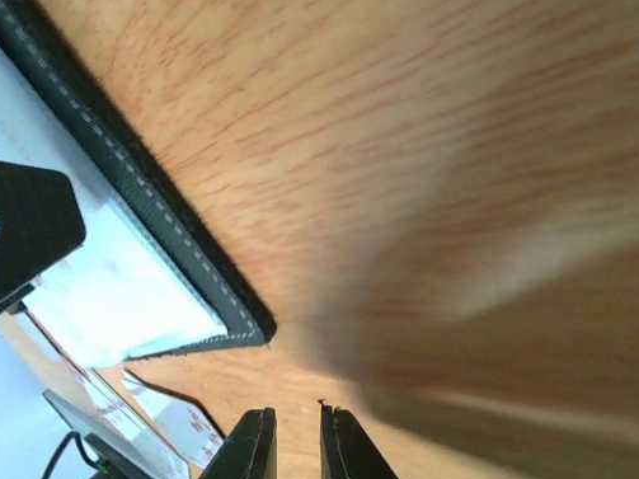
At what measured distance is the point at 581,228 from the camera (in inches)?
1.89

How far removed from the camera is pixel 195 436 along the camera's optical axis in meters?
0.20

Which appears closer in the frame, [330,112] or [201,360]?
[330,112]

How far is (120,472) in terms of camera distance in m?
0.45

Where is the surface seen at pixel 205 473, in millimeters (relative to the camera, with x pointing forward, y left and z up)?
(66, 16, -32)

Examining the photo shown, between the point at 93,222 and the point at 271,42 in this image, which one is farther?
the point at 93,222

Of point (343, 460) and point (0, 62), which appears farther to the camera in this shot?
point (0, 62)

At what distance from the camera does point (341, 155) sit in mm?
62

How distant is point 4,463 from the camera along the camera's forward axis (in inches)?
26.31

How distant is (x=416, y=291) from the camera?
6.8 centimetres

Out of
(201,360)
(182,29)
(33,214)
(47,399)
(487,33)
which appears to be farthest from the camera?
(47,399)

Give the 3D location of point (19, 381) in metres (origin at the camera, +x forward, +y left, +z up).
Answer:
(0.689, 0.433, -0.206)

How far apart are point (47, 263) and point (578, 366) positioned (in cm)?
8.7

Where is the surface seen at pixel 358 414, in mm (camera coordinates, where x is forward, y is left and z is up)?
(99, -8, -35)

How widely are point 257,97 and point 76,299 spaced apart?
0.380 feet

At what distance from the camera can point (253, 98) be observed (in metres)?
0.07

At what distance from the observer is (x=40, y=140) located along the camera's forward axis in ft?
0.32

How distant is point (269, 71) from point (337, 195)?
1.8 centimetres

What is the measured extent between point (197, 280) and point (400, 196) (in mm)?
54

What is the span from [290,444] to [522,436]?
0.08m

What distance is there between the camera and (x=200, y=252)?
0.309 ft

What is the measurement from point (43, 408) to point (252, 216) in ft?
2.57

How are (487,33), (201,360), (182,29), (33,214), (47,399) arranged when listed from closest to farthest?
(487,33)
(182,29)
(33,214)
(201,360)
(47,399)
